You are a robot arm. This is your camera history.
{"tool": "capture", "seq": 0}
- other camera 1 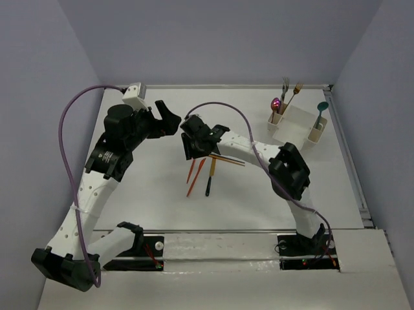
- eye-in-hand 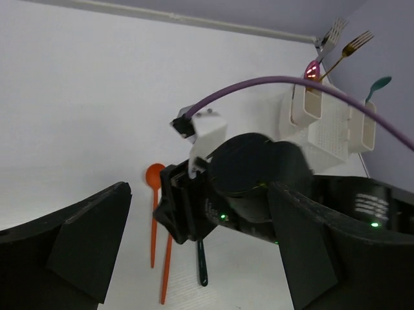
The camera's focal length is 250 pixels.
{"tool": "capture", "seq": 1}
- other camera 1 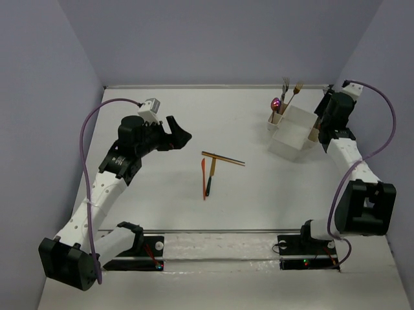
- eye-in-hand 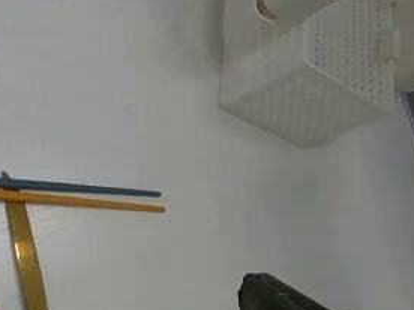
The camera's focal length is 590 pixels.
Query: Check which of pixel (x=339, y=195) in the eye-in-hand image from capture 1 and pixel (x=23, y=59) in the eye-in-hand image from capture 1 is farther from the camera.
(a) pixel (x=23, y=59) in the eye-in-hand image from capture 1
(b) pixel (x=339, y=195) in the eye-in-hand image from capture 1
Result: b
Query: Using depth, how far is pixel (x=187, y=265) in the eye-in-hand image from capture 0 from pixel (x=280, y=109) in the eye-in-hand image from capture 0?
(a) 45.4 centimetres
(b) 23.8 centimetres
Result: a
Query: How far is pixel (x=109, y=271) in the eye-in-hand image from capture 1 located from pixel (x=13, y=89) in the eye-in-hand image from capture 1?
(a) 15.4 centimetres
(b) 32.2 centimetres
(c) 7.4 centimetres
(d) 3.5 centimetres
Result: a
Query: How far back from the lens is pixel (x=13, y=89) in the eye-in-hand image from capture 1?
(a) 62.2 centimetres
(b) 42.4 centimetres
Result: b
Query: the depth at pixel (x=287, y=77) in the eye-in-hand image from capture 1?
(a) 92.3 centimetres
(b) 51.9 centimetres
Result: b
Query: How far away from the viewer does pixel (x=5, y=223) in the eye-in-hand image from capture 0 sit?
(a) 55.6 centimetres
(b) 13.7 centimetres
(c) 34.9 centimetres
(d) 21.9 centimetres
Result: c
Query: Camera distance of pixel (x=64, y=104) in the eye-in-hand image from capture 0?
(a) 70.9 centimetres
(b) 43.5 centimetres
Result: b
